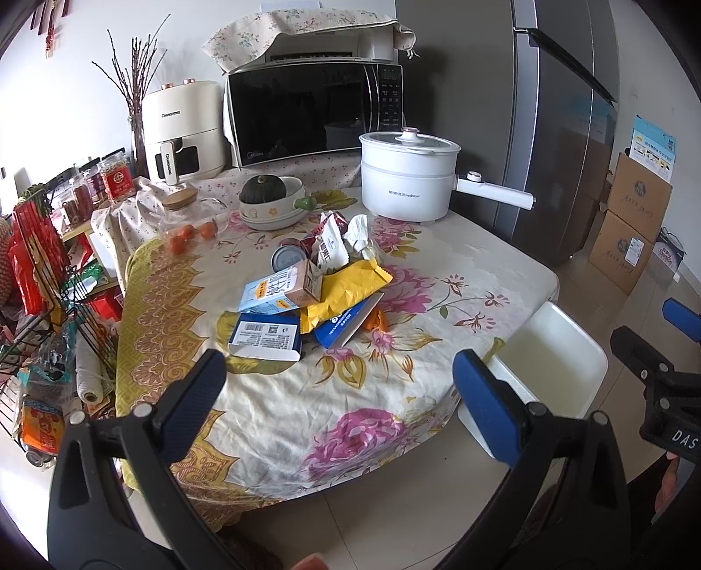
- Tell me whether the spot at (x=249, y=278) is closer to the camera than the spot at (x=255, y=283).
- No.
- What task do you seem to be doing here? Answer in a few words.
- Probably clearing trash off the table
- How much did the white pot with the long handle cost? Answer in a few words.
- Can't tell from a photo
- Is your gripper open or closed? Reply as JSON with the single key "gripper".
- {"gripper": "open"}
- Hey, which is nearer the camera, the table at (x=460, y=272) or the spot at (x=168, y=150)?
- The table at (x=460, y=272).
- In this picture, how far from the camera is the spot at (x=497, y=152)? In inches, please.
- 22.1 inches.
